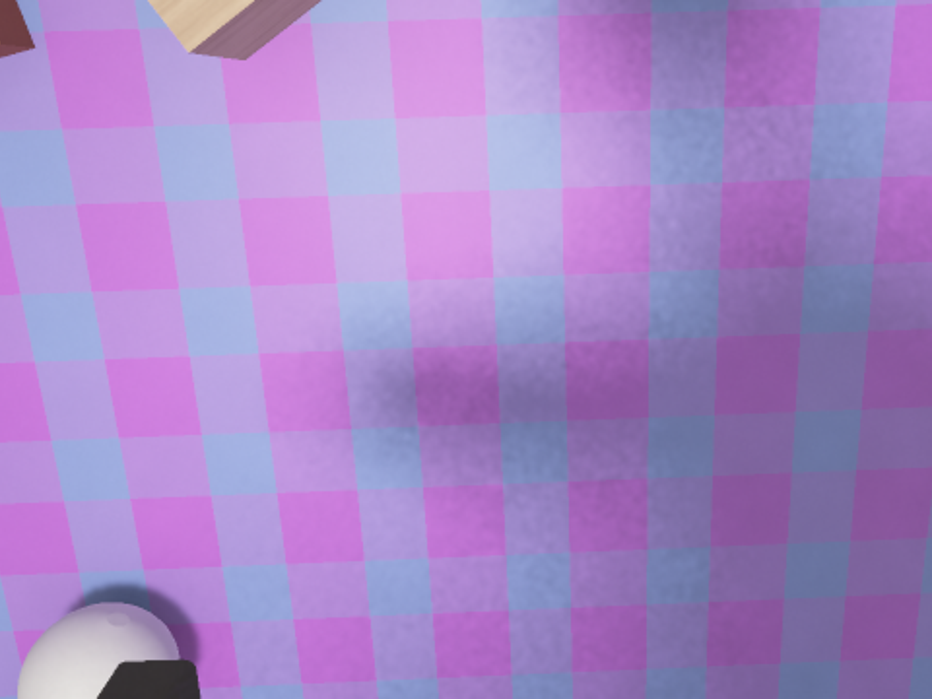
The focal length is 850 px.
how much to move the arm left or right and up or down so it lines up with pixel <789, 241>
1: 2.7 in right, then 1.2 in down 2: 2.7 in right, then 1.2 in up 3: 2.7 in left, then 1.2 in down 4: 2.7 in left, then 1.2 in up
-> 2
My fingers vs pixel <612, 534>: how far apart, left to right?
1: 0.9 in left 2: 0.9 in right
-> 2
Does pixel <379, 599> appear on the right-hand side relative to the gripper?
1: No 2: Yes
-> 1
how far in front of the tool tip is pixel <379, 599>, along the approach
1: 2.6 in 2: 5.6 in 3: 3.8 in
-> 2
